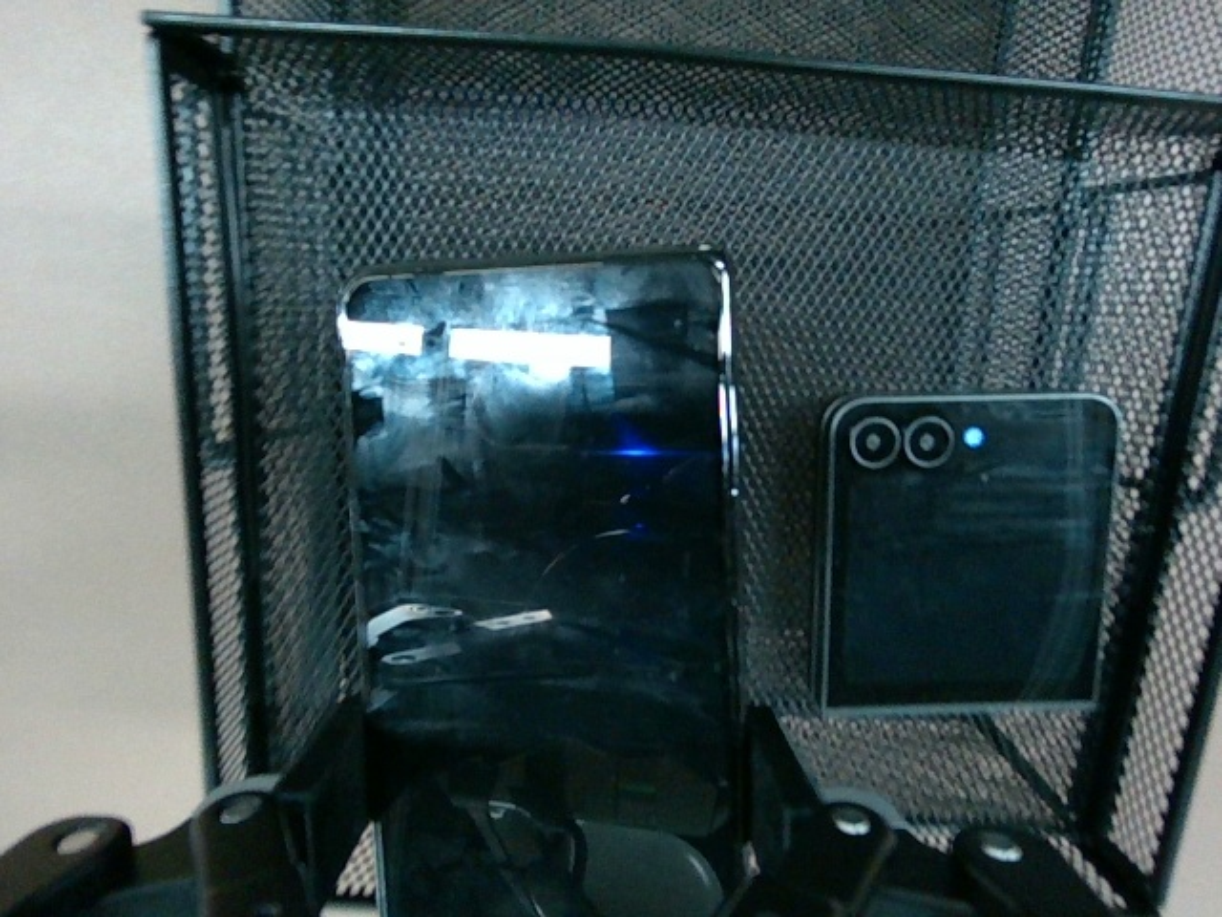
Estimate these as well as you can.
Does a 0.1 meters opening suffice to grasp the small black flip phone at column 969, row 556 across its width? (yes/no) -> yes
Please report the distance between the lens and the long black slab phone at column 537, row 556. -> 0.139 meters.
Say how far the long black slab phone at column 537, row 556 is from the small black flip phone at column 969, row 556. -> Just about 0.110 meters.
